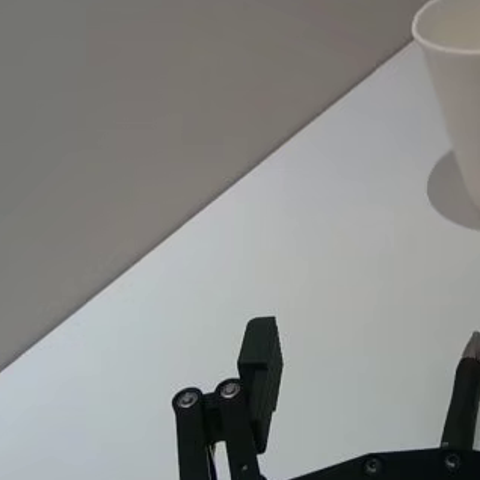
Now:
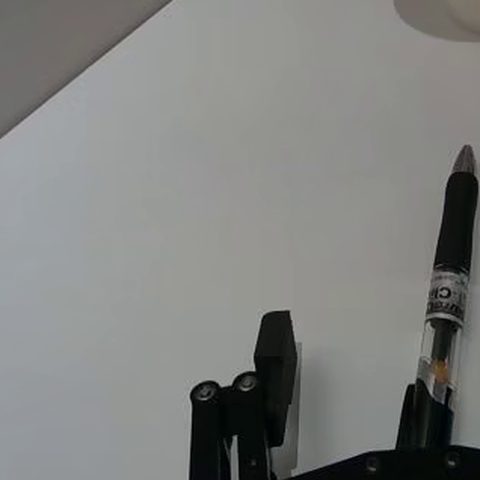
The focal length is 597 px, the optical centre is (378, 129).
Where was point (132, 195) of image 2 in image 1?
[200, 359]
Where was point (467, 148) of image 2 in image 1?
[476, 334]
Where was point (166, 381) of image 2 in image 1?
out of view
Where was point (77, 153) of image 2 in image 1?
[157, 317]
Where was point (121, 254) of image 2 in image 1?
hidden
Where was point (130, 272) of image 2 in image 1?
hidden
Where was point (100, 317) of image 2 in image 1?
[167, 471]
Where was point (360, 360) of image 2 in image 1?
out of view
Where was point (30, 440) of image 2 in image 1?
out of view
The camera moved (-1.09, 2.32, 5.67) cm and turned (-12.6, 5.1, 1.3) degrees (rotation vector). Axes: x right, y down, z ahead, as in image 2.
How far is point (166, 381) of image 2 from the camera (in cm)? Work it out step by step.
Match in image 1: out of view, so can't triangulate
Depth by eye ~ 18.7 cm
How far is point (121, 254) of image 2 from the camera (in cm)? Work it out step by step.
Match in image 1: hidden, so can't triangulate
Depth by eye ~ 22.4 cm
